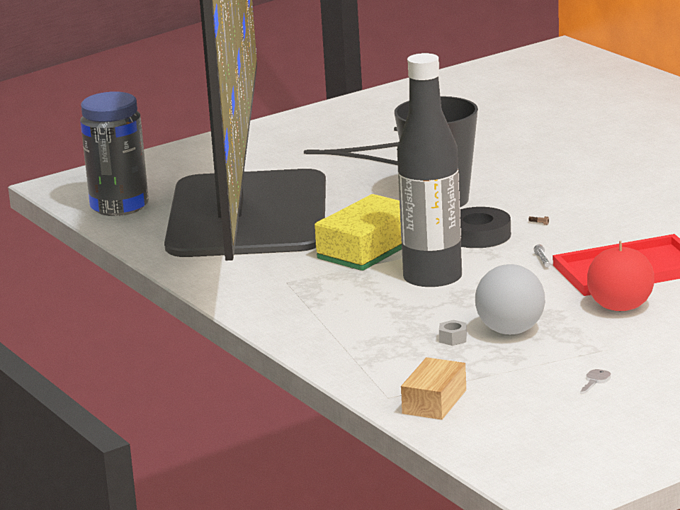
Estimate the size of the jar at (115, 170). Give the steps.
Real size ~ 13.6 cm
Edges: (107, 92), (121, 215)
Size in the image = sqrt((121 - 107)**2 + (215 - 92)**2) = 124 px
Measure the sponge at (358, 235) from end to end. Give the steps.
Real size ~ 9.5 cm
Edges: (317, 257), (399, 215)
Size in the image = sqrt((399 - 317)**2 + (257 - 215)**2) = 92 px
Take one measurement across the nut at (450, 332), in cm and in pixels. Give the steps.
Real size ~ 2.5 cm
Edges: (439, 332), (466, 332)
Size in the image = 466 - 439 = 27 px
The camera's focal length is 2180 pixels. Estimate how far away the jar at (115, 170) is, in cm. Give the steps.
Depth = focal length * real size / size in the image = 2180 * 13.6 / 124 = 239.1 cm
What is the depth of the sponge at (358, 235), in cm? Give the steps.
Depth = focal length * real size / size in the image = 2180 * 9.5 / 92 = 225.1 cm
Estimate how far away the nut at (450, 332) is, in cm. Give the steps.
Depth = focal length * real size / size in the image = 2180 * 2.5 / 27 = 201.9 cm
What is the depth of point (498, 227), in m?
2.268
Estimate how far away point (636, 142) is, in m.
2.527
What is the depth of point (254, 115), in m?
4.741
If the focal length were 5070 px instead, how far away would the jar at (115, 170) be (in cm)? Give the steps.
Depth = focal length * real size / size in the image = 5070 * 13.6 / 124 = 556.1 cm
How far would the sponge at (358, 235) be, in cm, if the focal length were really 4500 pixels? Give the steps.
Depth = focal length * real size / size in the image = 4500 * 9.5 / 92 = 464.7 cm
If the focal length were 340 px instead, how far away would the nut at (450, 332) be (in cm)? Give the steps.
Depth = focal length * real size / size in the image = 340 * 2.5 / 27 = 31.5 cm
